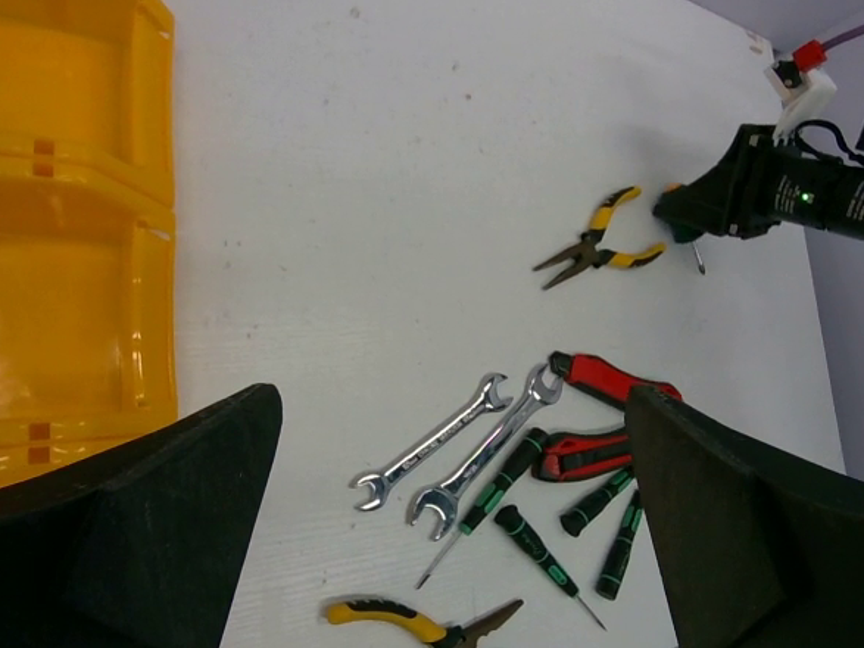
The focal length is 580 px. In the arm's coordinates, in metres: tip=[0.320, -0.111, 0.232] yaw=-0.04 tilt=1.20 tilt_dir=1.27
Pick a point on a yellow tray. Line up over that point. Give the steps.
Yellow tray: at (84, 37)
Where the gripper would land: (246, 435)
Gap right in the picture: about -0.109 m
Gap up in the picture: about 0.215 m
Picture right, in the arm's axes = (cos(yaw), sin(yaw)) = (cos(-0.04), sin(-0.04)) = (0.999, -0.040)
Picture up, in the arm's axes = (-sin(yaw), cos(yaw)) = (0.040, 0.999)
Move = gap right * picture right + gap up * picture up = -0.109 * (0.999, -0.040) + 0.215 * (0.040, 0.999) = (-0.100, 0.219) m
Goal = tip + move = (0.320, -0.111) + (-0.100, 0.219) = (0.220, 0.108) m
Distance to move = sqrt((-0.100)^2 + 0.219^2) = 0.241 m
Already lined up (within 0.02 m)? 0.241 >= 0.02, so no
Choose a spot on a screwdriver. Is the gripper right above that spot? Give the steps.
Screwdriver: at (526, 449)
Where the gripper would land: (246, 435)
Gap right in the picture: about 0.202 m
Gap up in the picture: about -0.006 m
Picture right, in the arm's axes = (cos(yaw), sin(yaw)) = (cos(-0.04), sin(-0.04)) = (0.999, -0.040)
Picture up, in the arm's axes = (-sin(yaw), cos(yaw)) = (0.040, 0.999)
Move = gap right * picture right + gap up * picture up = 0.202 * (0.999, -0.040) + (-0.006) * (0.040, 0.999) = (0.202, -0.014) m
Goal = tip + move = (0.320, -0.111) + (0.202, -0.014) = (0.522, -0.125) m
Distance to move = sqrt(0.202^2 + (-0.014)^2) = 0.202 m
Lined up (within 0.02 m)? 0.202 >= 0.02, so no
